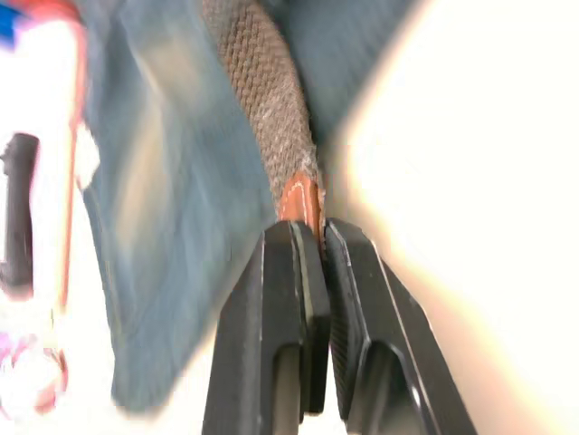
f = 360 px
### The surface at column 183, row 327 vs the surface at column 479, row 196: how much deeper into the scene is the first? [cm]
Something like 6.8 centimeters.

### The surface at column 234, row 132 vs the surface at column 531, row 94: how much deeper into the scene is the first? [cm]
Something like 4.8 centimeters.

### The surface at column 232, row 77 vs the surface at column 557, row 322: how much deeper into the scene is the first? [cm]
Something like 4.9 centimeters.

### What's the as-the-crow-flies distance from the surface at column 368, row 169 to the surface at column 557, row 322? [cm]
~6.1 centimeters

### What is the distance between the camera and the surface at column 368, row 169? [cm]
Close to 11.2 centimeters.

